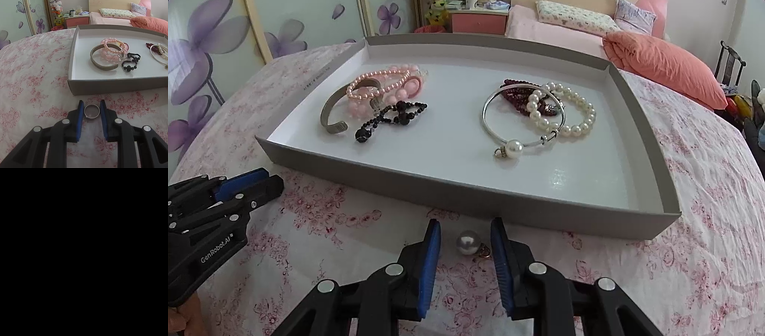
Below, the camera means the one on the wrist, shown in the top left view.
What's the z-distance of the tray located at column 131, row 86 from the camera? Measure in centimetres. 12.1
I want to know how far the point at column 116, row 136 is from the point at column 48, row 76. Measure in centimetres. 15.1
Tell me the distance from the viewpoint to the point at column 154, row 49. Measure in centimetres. 19.3
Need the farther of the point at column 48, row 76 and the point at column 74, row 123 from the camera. point at column 48, row 76
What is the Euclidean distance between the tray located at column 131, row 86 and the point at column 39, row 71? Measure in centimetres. 17.2
